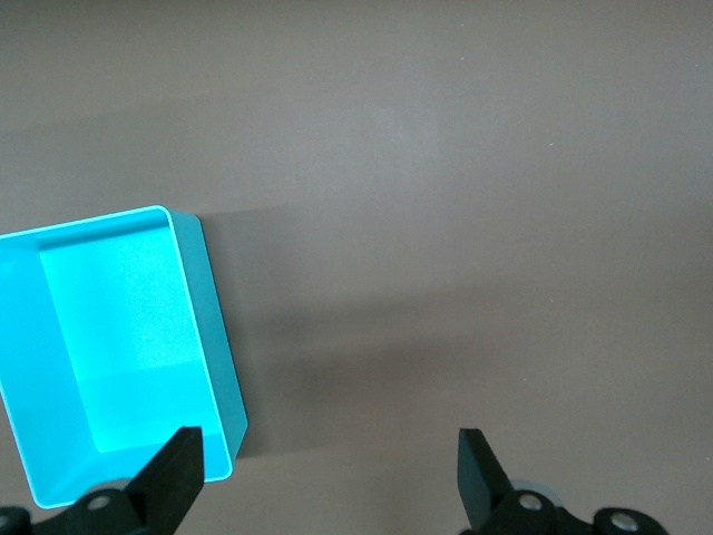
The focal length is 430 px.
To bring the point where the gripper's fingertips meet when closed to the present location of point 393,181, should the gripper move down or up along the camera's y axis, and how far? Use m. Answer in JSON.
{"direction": "up", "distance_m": 0.178}

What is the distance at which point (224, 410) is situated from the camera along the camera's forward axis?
0.51m

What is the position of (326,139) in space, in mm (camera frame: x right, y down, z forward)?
(-42, -167, 543)

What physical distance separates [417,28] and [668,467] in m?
0.67

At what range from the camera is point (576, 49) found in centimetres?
52.2

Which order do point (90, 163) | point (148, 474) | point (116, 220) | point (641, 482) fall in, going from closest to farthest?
point (148, 474) → point (116, 220) → point (90, 163) → point (641, 482)

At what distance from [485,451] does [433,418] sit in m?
0.48

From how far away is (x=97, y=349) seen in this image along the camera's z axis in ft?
1.92

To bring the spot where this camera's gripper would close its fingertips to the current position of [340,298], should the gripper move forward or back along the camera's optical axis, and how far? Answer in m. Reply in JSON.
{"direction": "forward", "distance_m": 0.405}

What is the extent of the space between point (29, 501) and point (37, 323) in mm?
280

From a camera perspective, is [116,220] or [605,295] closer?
[116,220]

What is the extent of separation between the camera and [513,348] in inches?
22.58

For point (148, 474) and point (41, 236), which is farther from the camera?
point (41, 236)

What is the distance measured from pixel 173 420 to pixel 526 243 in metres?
0.54

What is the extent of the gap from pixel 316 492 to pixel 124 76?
609 mm

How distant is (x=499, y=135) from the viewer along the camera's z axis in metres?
0.54

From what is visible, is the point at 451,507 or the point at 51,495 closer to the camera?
the point at 51,495

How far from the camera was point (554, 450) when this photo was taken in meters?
0.59

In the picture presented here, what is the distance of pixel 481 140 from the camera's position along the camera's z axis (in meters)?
0.54

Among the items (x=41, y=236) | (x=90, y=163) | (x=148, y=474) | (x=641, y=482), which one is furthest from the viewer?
(x=641, y=482)

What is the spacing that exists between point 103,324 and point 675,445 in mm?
798

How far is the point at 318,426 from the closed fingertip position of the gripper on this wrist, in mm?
458

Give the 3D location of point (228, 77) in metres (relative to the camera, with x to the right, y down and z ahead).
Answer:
(-0.163, -0.243, 0.535)

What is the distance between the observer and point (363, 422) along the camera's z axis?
0.59 metres

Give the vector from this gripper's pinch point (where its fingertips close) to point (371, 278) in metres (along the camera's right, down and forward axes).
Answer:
(0.025, -0.055, 0.401)

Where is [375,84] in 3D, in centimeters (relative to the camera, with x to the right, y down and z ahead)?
(2.0, -23.3, 53.3)

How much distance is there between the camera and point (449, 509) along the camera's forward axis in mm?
607
